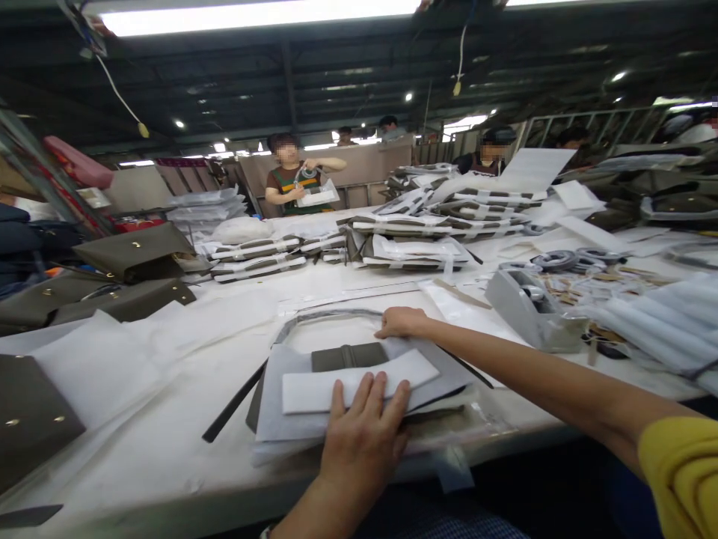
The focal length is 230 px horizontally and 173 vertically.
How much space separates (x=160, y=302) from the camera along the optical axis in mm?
570

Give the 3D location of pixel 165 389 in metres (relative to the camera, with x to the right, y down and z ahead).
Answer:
(-0.311, 0.255, 0.340)

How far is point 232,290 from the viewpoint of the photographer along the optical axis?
0.715 metres

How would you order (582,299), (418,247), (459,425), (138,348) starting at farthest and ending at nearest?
(418,247) > (582,299) > (138,348) > (459,425)

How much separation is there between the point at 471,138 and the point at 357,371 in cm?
361.2

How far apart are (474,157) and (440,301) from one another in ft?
6.350

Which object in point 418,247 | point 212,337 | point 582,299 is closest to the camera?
point 212,337

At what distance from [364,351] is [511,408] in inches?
8.70

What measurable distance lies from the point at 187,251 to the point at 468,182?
126.9 cm

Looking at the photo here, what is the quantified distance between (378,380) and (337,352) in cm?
9.3

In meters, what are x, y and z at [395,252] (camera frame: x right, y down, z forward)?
(0.102, -0.066, 0.695)

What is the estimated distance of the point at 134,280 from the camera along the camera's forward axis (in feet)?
2.395

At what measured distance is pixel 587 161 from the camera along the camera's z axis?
2528 mm

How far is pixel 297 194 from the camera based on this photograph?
151.5 cm

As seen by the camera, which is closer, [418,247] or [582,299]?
[582,299]

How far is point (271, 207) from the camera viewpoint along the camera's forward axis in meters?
2.407

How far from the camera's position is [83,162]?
0.915 m

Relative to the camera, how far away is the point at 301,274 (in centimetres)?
79.0

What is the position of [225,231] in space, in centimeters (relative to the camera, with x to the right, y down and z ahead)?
(-64.6, -24.0, 105.6)

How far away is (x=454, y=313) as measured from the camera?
1.795ft

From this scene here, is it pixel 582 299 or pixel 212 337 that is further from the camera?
pixel 582 299

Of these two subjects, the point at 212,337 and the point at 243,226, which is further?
the point at 243,226

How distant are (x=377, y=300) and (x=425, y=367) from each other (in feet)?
0.935
